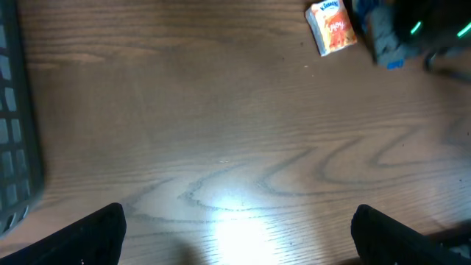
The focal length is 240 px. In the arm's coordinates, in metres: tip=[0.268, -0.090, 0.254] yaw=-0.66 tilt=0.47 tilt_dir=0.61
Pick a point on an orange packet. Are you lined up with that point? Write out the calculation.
Orange packet: at (326, 14)
Spot straight below the gripper: (209, 153)
Error right in the image ≈ 0.162 m
Error up in the image ≈ 0.203 m
Image right, in the arm's axes = (cos(yaw), sin(yaw)) = (cos(-0.66), sin(-0.66)) = (0.790, -0.613)
Image up, in the arm's axes = (-sin(yaw), cos(yaw)) = (0.613, 0.790)
Move = error right × image right + error up × image up = 0.162 × (0.790, -0.613) + 0.203 × (0.613, 0.790) = (0.252, 0.061) m
New position = tip + move = (0.268, -0.090) + (0.252, 0.061) = (0.520, -0.029) m
Distance to move = √(0.252² + 0.061²) = 0.259 m
Lined up (within 0.02 m)? 0.259 ≥ 0.02, so no
